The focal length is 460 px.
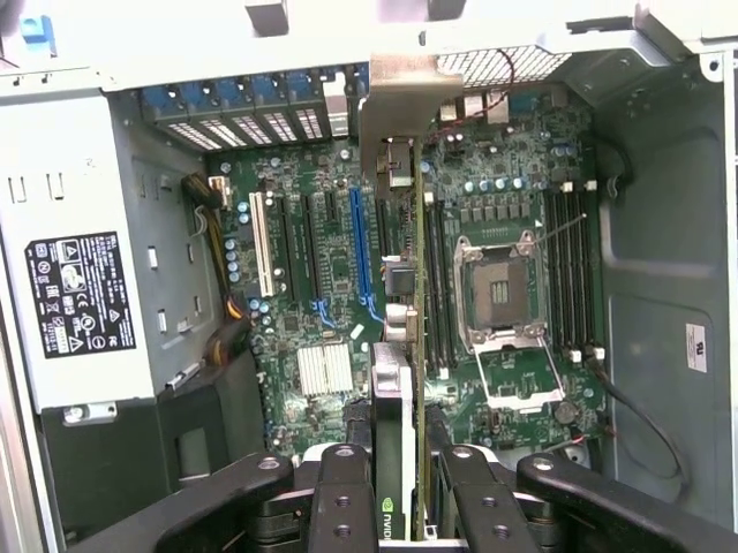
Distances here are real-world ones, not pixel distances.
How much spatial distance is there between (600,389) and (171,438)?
353mm

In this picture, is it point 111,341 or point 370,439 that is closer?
point 370,439

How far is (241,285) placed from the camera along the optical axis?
386 millimetres

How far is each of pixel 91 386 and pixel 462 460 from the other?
0.225 meters

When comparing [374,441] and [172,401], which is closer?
[374,441]

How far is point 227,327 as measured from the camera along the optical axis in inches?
12.91

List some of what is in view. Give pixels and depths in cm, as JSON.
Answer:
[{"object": "CPU socket", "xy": [502, 294], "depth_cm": 39.2}, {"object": "gpu", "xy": [397, 392], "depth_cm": 12.9}]

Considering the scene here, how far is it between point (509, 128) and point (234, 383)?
0.956 ft

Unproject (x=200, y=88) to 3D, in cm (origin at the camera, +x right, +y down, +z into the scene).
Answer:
(-9.5, -11.1, 25.7)

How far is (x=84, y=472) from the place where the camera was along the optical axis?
0.820ft

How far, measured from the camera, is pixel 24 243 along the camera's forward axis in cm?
23.8

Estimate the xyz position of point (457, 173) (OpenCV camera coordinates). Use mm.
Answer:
(75, -92, 383)

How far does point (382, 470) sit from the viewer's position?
0.126 meters

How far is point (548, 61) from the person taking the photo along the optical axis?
29.6cm

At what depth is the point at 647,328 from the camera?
34.1 cm

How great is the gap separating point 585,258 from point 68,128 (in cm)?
38.2

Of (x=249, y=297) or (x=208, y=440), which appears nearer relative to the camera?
(x=208, y=440)

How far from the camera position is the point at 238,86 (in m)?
0.262
